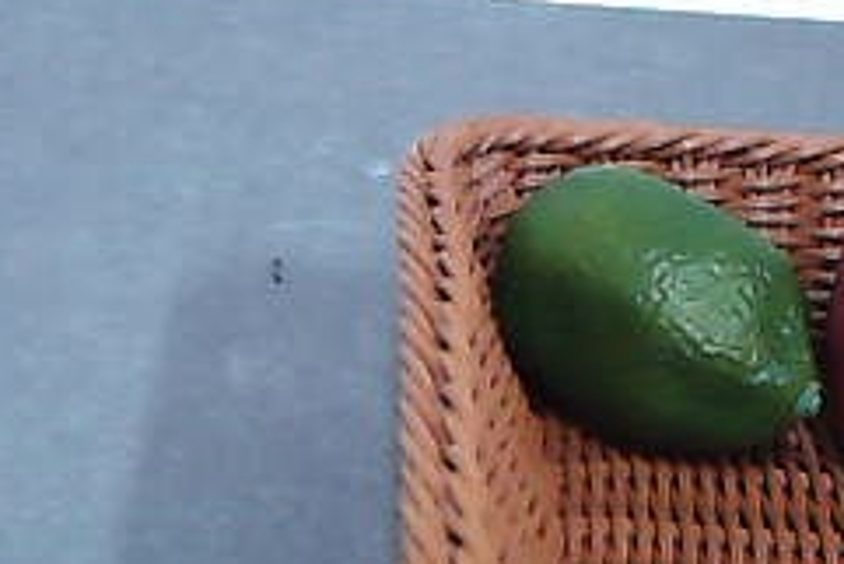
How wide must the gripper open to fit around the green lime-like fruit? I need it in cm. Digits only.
5.7
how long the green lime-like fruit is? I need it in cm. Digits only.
8.0
